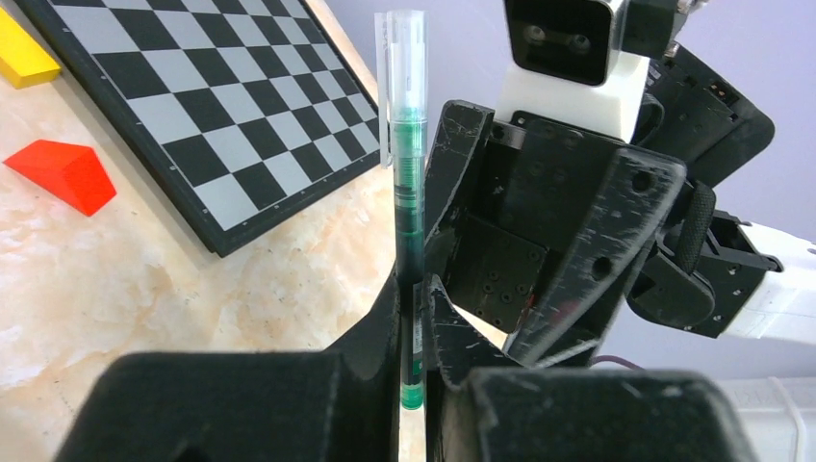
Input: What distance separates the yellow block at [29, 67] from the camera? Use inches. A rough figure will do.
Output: 10 inches.
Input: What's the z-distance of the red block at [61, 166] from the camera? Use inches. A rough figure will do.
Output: 9 inches.
